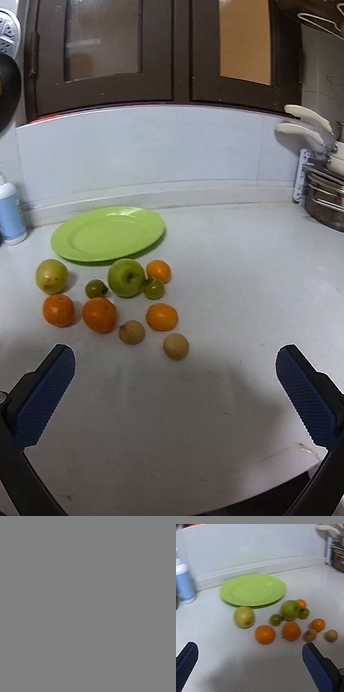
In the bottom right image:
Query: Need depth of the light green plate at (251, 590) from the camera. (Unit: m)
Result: ~0.467 meters
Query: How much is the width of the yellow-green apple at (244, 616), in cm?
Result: ~4.9 centimeters
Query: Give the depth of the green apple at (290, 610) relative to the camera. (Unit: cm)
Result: ~30.9 centimeters
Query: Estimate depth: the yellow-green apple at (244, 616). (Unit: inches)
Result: ~11.8 inches
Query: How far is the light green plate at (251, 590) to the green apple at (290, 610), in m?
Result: ~0.191 meters
